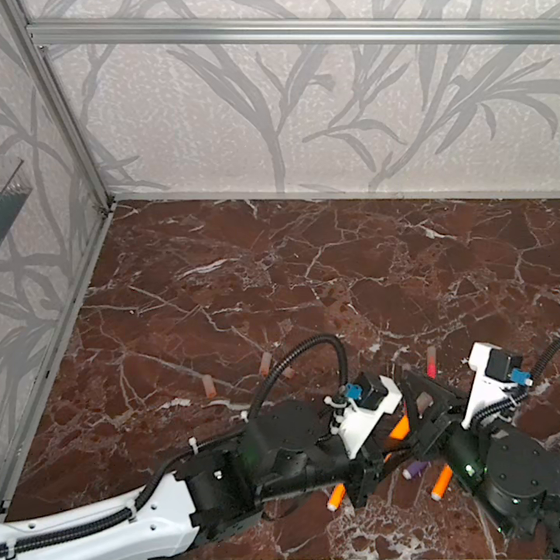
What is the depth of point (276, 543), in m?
0.803
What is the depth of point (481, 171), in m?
1.242
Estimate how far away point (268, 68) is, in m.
1.049
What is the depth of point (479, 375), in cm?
61.0
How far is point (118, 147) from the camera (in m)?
1.175
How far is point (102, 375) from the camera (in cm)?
96.7
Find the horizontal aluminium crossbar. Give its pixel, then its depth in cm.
(35, 30), 95.4 cm
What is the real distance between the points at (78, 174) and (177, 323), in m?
0.394
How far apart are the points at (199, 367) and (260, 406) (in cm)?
45.7
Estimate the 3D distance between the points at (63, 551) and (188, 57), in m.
0.813
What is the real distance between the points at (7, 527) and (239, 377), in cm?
51.2
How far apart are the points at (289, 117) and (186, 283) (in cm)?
38.2
